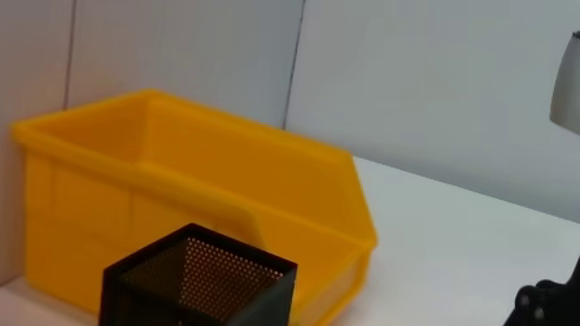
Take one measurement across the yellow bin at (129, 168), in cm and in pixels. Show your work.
Actual span ≈ 24.0 cm
Edges: (26, 173), (366, 270)
Span in the image = sqrt((366 - 26)^2 + (270 - 173)^2) = 354 px
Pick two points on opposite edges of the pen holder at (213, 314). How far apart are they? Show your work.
Actual span ≈ 9.5 cm
Edges: (102, 304), (287, 322)
Span in the image = sqrt((287 - 102)^2 + (322 - 304)^2) = 186 px
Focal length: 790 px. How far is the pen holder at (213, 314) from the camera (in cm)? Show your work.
Depth = focal length * actual span / span in the image = 790 * 9.5 / 186 = 40.3 cm
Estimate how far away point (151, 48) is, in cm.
64.4
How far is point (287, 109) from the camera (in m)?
0.961
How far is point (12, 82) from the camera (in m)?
0.506
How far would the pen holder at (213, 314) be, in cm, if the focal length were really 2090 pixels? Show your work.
Depth = focal length * actual span / span in the image = 2090 * 9.5 / 186 = 106.7 cm
